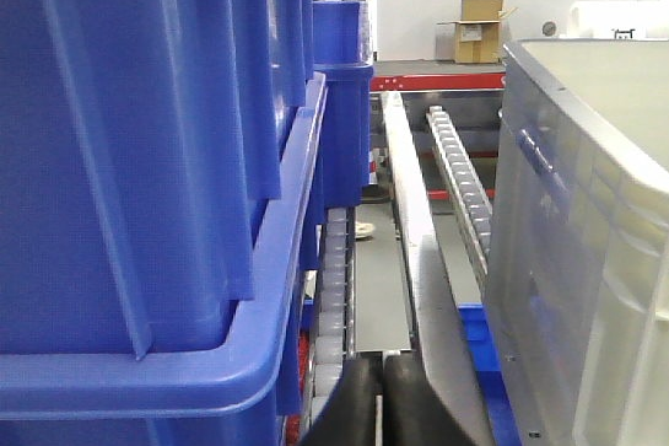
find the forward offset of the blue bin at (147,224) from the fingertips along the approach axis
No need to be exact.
8 cm
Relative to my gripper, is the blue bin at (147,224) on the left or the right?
Left
